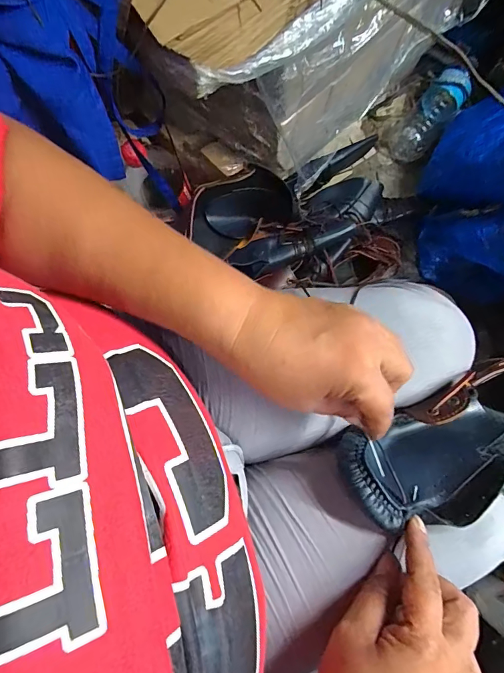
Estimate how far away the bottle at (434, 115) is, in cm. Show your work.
Edges: (467, 71), (393, 159)
Physical size ~ 23.7 cm
Apparent size = sqrt((467 - 393)**2 + (159 - 71)**2) = 115 px
Focal length ~ 400 px
Distance = focal length * physical size / apparent size = 400 * 23.7 / 115 = 82.4 cm
